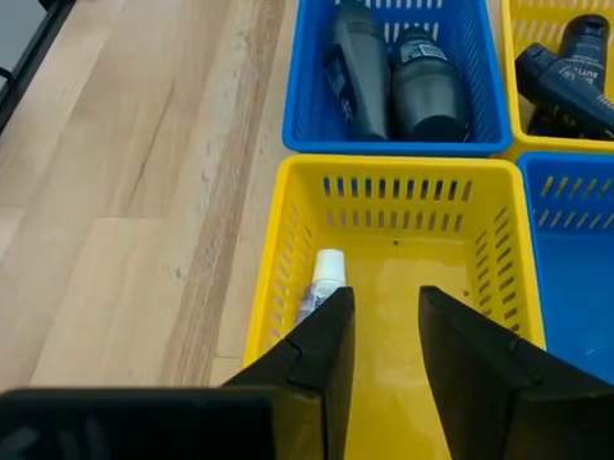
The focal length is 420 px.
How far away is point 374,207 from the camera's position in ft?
0.712

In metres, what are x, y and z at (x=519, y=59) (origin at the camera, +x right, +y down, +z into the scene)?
(0.127, -0.102, 0.236)

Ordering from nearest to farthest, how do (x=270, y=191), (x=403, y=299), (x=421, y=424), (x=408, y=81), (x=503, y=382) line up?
1. (x=503, y=382)
2. (x=421, y=424)
3. (x=403, y=299)
4. (x=408, y=81)
5. (x=270, y=191)

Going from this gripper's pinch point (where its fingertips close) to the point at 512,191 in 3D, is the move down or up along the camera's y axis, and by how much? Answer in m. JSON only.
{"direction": "up", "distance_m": 0.037}

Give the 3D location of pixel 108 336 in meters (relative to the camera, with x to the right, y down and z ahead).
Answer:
(-0.105, 0.057, 0.230)

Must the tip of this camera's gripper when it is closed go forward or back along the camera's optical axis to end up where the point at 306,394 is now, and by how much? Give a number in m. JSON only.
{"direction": "back", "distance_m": 0.053}

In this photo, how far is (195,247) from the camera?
0.250 metres

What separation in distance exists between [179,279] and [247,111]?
12.7 cm

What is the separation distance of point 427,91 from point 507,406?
20.6 centimetres

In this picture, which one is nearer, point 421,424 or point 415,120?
point 421,424

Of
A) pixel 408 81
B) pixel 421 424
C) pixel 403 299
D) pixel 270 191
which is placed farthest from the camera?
pixel 270 191

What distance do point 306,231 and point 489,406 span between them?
0.161 meters

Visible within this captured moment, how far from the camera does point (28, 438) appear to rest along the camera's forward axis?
0.038m

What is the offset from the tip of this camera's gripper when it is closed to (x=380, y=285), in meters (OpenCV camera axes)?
(0.020, 0.011, 0.117)

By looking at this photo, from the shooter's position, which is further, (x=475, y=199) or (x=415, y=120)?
(x=415, y=120)

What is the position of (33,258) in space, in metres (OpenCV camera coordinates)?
(-0.160, 0.017, 0.259)

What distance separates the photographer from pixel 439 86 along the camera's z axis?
9.08 inches

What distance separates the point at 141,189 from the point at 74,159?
57 mm

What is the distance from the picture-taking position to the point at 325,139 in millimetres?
270

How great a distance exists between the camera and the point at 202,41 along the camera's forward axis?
1.097 feet

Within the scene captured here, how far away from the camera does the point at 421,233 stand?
0.229 meters

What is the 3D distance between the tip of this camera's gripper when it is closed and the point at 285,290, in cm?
9.1

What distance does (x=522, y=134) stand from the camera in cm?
19.2

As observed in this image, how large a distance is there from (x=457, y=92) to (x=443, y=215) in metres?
0.073

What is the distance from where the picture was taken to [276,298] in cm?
18.3

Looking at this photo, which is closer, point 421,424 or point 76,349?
point 421,424

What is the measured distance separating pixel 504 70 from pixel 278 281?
0.167 metres
